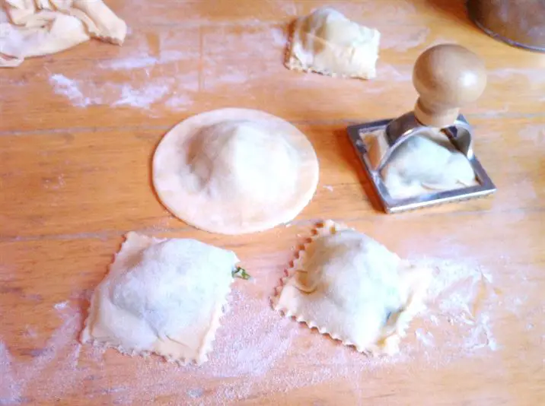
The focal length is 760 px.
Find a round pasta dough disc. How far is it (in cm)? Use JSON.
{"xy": [235, 171], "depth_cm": 42.6}
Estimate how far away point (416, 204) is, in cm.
43.2
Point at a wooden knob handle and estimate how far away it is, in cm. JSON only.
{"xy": [446, 83], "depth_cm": 38.5}
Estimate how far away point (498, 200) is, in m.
0.447
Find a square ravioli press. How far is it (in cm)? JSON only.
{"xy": [431, 111], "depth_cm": 41.1}
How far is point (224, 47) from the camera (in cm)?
52.2
